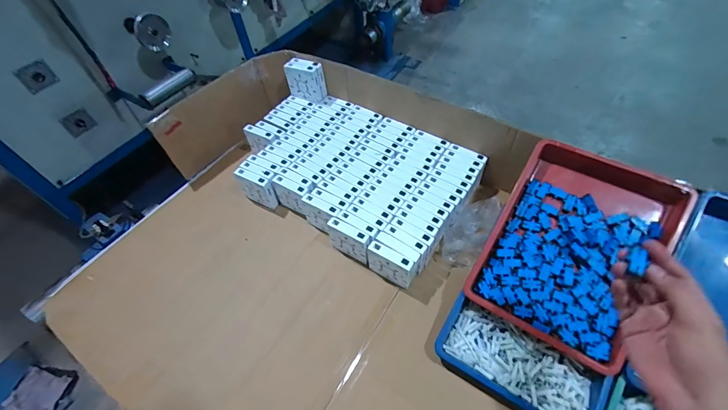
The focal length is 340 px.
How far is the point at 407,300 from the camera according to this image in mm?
637

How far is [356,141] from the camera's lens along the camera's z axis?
0.777 metres

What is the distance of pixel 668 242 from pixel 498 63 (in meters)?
2.204

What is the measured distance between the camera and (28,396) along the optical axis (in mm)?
1234

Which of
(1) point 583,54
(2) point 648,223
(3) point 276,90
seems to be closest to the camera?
(2) point 648,223

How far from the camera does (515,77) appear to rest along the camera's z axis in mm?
2211

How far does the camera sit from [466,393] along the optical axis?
1.745ft

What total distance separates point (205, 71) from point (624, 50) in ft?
8.309

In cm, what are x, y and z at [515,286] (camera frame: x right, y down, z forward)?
(25.1, 13.6, 56.3)

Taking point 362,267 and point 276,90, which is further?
point 276,90

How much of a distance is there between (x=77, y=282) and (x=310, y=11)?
1.752 m

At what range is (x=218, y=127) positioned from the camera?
90.4 centimetres

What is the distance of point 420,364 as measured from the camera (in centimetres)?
56.8

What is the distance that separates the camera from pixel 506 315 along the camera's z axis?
557mm

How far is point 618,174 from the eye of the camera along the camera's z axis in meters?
0.556

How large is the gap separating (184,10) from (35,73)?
0.673 metres

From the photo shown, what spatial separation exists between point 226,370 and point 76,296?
0.370 meters

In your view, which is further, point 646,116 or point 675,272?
point 646,116

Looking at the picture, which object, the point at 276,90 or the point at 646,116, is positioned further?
the point at 646,116

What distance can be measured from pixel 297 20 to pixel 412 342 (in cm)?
183.2

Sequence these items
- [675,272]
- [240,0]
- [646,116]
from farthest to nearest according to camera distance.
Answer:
[646,116], [240,0], [675,272]

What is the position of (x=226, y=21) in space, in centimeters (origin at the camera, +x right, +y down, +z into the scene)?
(-61.8, -82.2, 151.9)

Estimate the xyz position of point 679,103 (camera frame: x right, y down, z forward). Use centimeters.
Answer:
(172.4, -55.5, 185.1)
